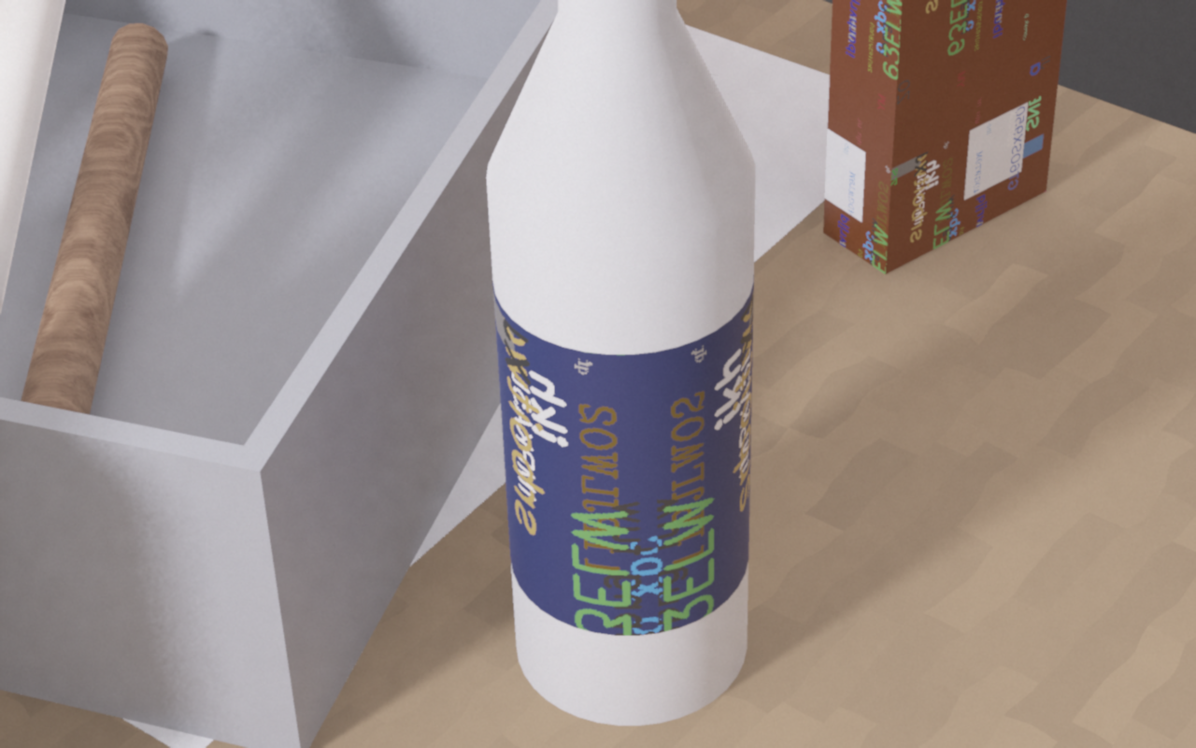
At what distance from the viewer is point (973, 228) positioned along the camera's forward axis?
98.4 centimetres

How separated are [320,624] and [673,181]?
0.648 feet

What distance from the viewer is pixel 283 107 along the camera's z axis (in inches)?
41.89

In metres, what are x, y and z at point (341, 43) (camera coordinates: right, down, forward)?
(-0.114, -0.147, 1.092)

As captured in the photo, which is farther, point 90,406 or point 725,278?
point 90,406

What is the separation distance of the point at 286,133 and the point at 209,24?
92 millimetres

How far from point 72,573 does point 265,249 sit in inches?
10.15

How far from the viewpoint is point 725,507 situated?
74.0 centimetres

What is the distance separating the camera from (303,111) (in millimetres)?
1061

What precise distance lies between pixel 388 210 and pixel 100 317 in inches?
5.43

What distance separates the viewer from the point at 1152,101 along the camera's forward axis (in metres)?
2.336

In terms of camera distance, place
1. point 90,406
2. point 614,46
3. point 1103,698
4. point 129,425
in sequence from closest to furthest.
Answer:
point 614,46, point 129,425, point 1103,698, point 90,406

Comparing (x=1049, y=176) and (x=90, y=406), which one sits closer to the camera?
(x=90, y=406)

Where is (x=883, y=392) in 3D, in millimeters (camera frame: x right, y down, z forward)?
(105, 7, 907)

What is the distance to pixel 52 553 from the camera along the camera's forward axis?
74.8 centimetres

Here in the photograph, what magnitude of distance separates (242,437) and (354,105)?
0.223m

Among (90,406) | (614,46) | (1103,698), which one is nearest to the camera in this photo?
(614,46)

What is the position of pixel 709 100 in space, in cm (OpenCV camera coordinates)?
(3.0, -7.4, 66.9)

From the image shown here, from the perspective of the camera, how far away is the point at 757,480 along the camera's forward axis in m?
0.870

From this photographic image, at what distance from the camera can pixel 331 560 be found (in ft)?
2.509

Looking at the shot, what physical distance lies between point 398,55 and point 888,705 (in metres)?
0.430

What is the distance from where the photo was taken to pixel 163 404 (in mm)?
907
